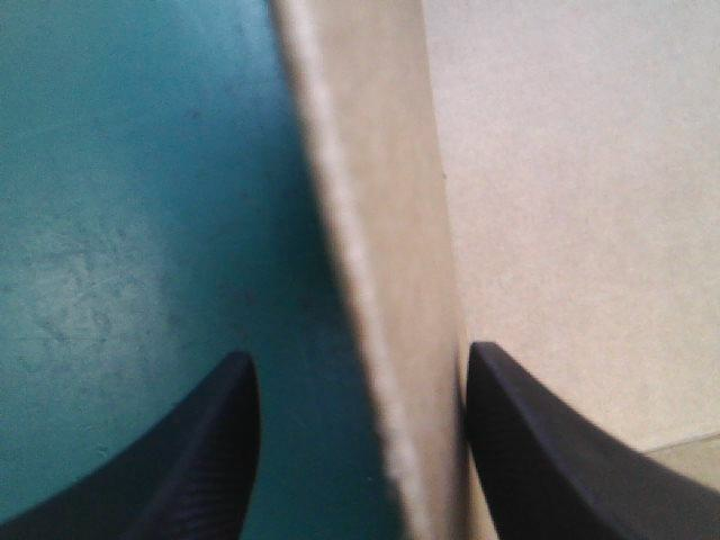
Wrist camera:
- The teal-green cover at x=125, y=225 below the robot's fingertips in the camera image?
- no
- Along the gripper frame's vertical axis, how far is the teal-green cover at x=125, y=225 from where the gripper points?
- up by 1.4 cm
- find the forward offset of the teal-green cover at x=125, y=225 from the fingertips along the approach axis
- roughly 6.9 cm
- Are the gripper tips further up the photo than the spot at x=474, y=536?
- yes
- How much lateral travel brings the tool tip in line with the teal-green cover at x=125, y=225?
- left by 7.5 cm
